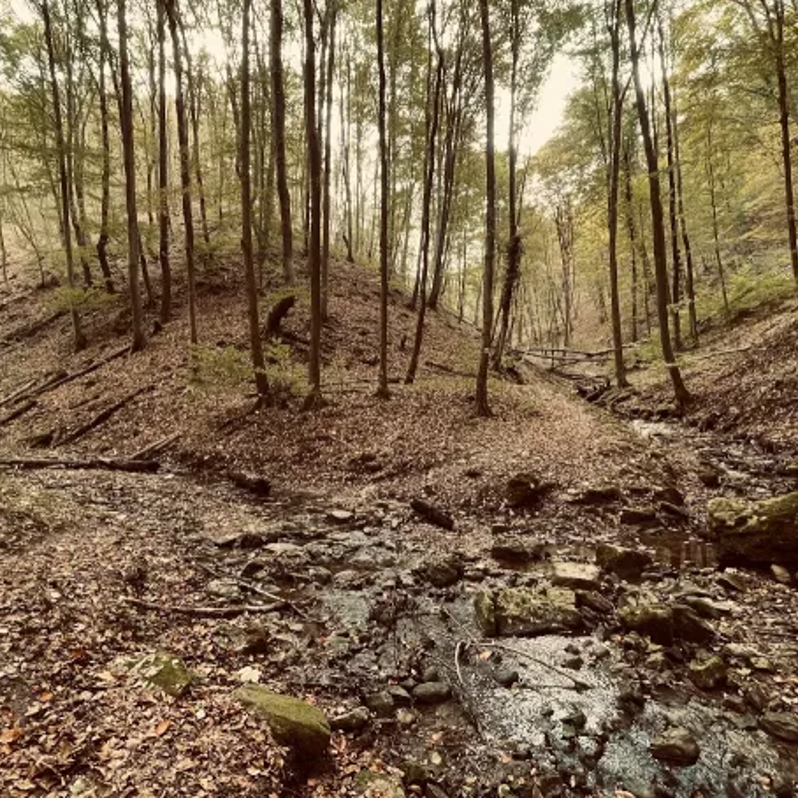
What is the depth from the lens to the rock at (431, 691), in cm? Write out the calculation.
Opposite edges: (412, 695), (450, 689)
Physical span across the view: about 37.3 cm
Apparent span = sqrt((450 - 412)^2 + (695 - 689)^2) = 38 px
Focal length: about 520 px
Depth = focal length * physical span / apparent span = 520 * 37.3 / 38 = 510.4 cm
